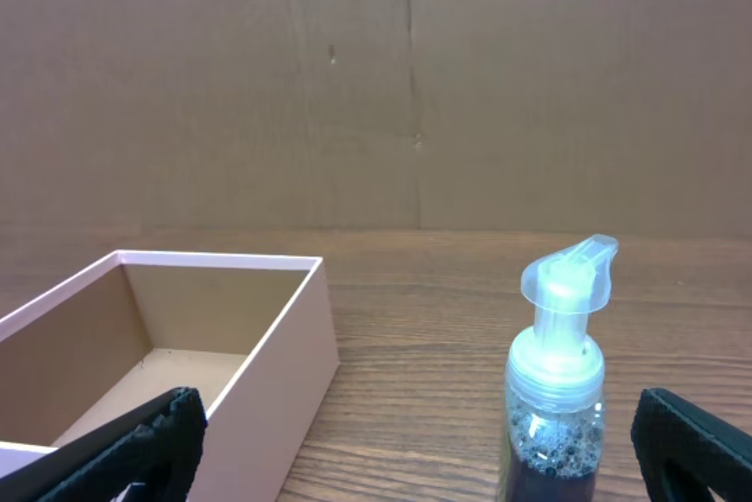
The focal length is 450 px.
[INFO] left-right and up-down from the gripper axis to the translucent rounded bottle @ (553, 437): right: 58 millimetres; down: 76 millimetres
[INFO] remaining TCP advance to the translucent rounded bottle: 65 millimetres
